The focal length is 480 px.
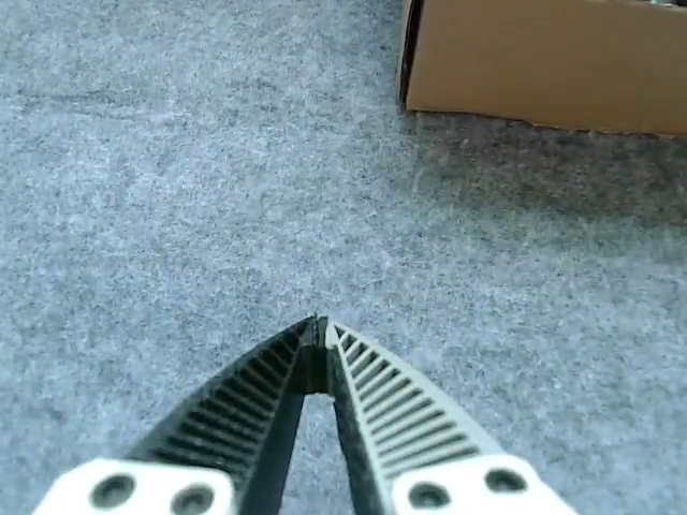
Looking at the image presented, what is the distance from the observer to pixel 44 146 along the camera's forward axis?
0.18 metres

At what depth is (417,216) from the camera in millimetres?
172

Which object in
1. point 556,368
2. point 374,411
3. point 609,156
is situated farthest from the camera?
point 609,156

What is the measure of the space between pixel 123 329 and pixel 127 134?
0.248 ft

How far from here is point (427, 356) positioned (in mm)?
157

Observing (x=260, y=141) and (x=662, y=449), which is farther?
(x=260, y=141)

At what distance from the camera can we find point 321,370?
12.1 cm

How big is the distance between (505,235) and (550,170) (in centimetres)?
3.2

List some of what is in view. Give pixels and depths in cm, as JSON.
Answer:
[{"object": "cardboard box", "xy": [537, 64], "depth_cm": 15.3}]

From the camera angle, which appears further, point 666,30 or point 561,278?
point 561,278

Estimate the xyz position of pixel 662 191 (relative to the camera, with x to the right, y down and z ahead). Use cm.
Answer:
(11.5, -2.3, 17.4)

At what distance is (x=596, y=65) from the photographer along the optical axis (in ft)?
0.49

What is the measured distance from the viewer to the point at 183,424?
8.8cm

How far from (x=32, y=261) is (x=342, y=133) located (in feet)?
0.39

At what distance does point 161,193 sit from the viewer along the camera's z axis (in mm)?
176

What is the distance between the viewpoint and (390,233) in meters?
0.17

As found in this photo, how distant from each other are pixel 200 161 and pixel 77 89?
0.06m

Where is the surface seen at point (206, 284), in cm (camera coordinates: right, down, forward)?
(-4.7, 1.0, 16.5)
